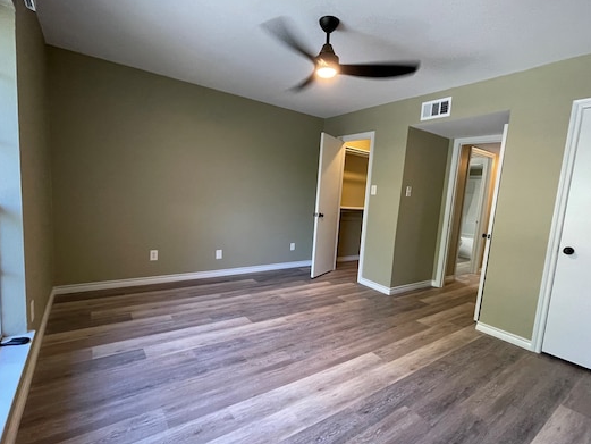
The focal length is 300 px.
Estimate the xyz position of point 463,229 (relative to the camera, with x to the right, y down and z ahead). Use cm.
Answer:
(322, 16, 560)

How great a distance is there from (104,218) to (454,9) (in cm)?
361

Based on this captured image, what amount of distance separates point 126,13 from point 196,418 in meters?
2.71

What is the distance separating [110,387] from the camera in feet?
5.93

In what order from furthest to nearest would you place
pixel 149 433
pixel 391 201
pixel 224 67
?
pixel 391 201, pixel 224 67, pixel 149 433

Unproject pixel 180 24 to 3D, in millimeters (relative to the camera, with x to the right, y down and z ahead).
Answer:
(-843, -1458, 2313)

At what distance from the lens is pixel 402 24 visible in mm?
2063

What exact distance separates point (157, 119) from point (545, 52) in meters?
3.69

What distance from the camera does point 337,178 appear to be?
4506 mm

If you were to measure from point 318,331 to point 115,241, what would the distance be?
2.46 m

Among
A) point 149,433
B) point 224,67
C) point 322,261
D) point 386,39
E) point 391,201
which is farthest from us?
point 322,261

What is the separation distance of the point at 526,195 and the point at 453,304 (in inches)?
60.7

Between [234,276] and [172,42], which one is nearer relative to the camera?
[172,42]

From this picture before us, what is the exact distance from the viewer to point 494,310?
9.09ft

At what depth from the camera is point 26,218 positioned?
190cm

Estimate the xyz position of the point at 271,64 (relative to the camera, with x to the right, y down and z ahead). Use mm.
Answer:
(-216, -1475, 2883)

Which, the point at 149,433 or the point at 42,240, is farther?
the point at 42,240

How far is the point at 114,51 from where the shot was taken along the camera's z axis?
2.95 meters

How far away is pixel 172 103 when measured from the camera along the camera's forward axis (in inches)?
140

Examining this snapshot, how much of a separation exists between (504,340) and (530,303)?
0.42m

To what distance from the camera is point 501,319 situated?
8.91 ft

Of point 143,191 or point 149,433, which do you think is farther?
point 143,191

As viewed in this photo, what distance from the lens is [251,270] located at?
4.39 metres
